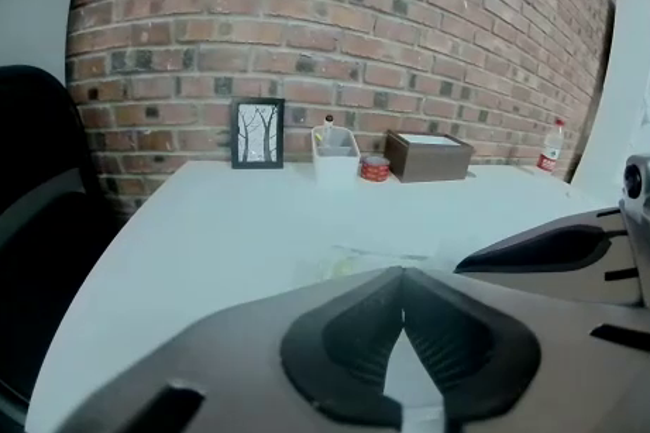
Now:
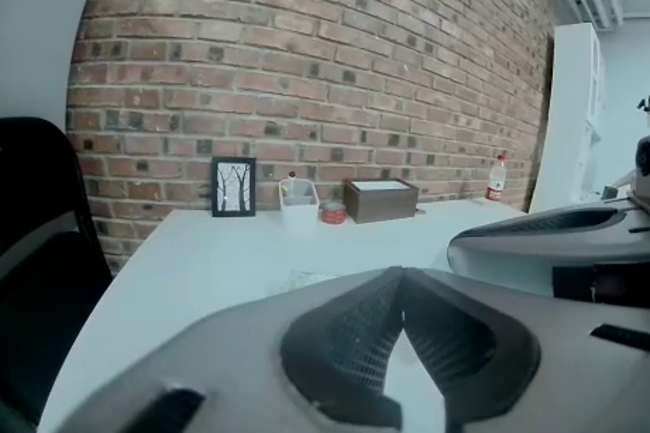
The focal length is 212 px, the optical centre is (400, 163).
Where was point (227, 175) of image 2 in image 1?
[250, 119]
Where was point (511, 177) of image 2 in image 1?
[562, 147]
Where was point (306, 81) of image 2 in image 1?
[349, 8]
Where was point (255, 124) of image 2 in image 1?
[285, 58]
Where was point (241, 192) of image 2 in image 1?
[267, 140]
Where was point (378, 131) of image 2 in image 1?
[430, 76]
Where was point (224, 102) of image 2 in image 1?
[248, 31]
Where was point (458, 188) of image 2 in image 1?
[506, 152]
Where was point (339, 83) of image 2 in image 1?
[387, 14]
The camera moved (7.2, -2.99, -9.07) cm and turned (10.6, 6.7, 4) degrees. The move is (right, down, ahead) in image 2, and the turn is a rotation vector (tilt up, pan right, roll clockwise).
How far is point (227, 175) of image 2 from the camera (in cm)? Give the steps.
Match in image 1: (250, 119)
Lens distortion: too large to triangulate
Depth by eye: about 44.9 cm
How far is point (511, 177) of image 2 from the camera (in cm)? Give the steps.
Match in image 1: (562, 147)
Lens distortion: too large to triangulate
Depth by eye: about 120.6 cm
